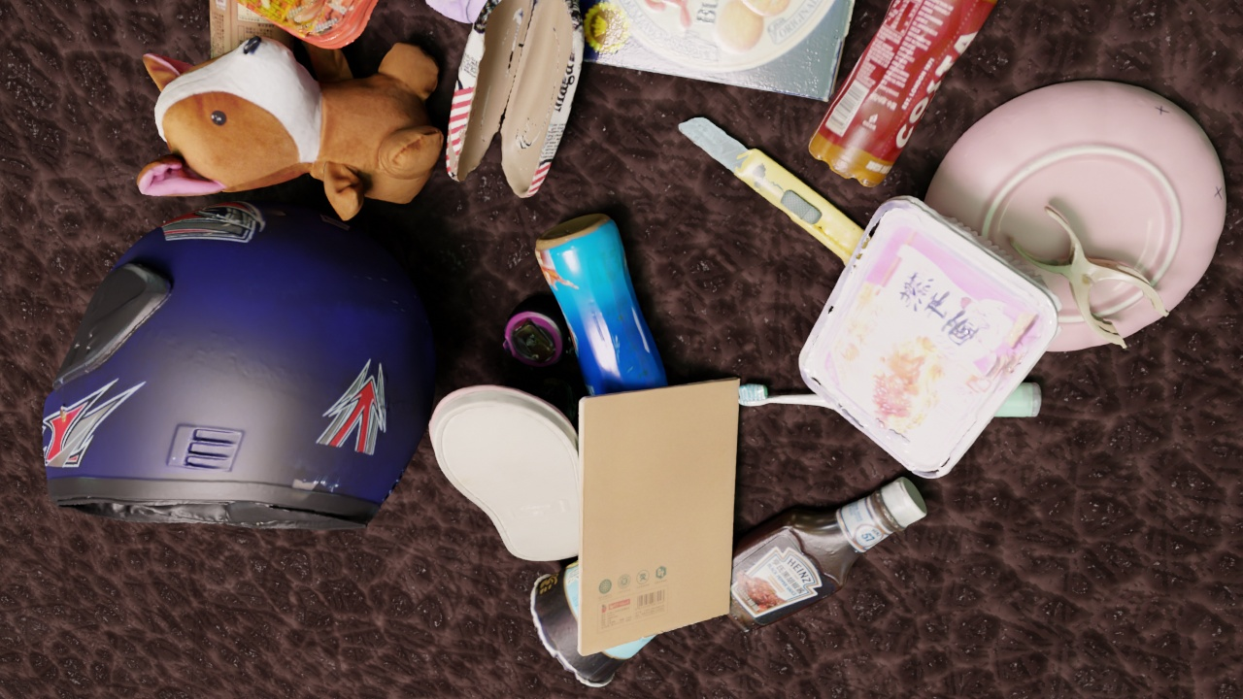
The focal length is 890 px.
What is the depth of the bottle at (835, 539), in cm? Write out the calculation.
Endpoints: (731, 592), (923, 499)
True span ≈ 18.1 cm
Span in the image = √((923 − 731)² + (592 − 499)²) = 213 px
Depth = focal length × true span / span in the image = 890 × 18.1 / 213 = 75.6 cm
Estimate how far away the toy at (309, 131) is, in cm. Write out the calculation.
Endpoints: (156, 121), (442, 133)
True span ≈ 19.9 cm
Span in the image = √((442 − 156)² + (133 − 121)²) = 286 px
Depth = focal length × true span / span in the image = 890 × 19.9 / 286 = 61.9 cm
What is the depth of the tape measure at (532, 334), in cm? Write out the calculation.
Endpoints: (536, 292), (536, 367)
True span ≈ 6.1 cm
Span in the image = 367 − 292 = 75 px
Depth = focal length × true span / span in the image = 890 × 6.1 / 75 = 72.4 cm
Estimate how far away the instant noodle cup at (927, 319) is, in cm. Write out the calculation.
Endpoints: (984, 244), (854, 427)
True span ≈ 15.5 cm
Span in the image = √((984 − 854)² + (427 − 244)²) = 224 px
Depth = focal length × true span / span in the image = 890 × 15.5 / 224 = 61.6 cm
